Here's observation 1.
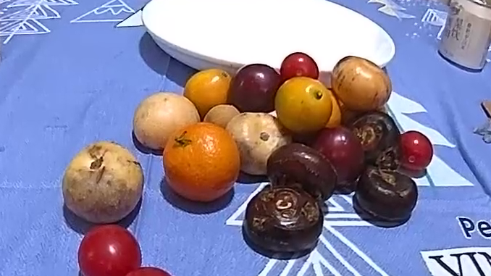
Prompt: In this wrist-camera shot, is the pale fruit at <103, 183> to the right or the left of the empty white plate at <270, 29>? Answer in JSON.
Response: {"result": "left"}

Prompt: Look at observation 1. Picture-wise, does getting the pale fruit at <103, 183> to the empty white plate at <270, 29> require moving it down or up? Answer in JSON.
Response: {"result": "up"}

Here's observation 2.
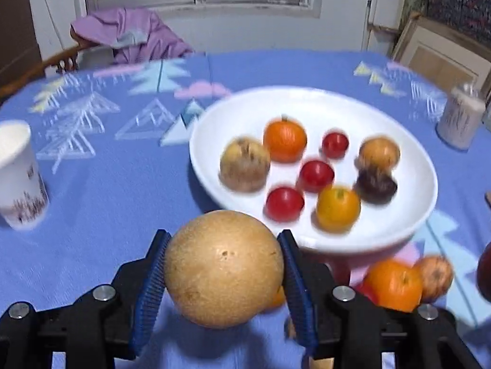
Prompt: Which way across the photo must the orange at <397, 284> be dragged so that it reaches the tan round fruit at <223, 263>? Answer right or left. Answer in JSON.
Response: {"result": "left"}

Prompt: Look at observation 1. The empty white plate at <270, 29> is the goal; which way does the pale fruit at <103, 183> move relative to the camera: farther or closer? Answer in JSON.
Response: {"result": "farther"}

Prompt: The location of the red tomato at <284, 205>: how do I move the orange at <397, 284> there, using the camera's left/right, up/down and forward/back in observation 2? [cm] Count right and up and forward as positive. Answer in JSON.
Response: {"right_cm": -6.8, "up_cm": 4.8, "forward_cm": 6.5}

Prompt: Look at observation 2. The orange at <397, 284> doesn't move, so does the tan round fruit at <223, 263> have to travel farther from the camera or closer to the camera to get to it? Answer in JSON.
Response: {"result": "farther"}

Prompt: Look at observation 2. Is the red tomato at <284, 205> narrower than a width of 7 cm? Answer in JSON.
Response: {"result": true}

